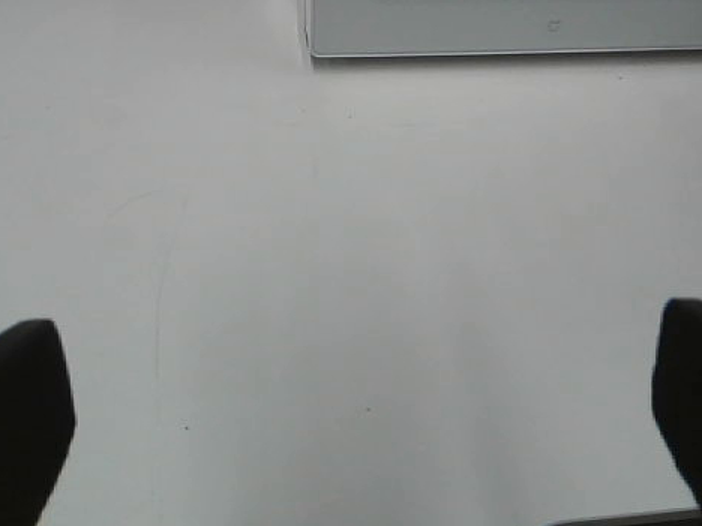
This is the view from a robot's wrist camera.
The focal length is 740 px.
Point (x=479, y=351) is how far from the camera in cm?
40.7 cm

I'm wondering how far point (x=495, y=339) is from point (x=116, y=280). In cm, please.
21.3 cm

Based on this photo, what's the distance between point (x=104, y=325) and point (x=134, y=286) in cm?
2.7 cm

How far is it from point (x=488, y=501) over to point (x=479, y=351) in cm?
7.8 cm

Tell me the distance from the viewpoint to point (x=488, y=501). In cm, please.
36.3 cm

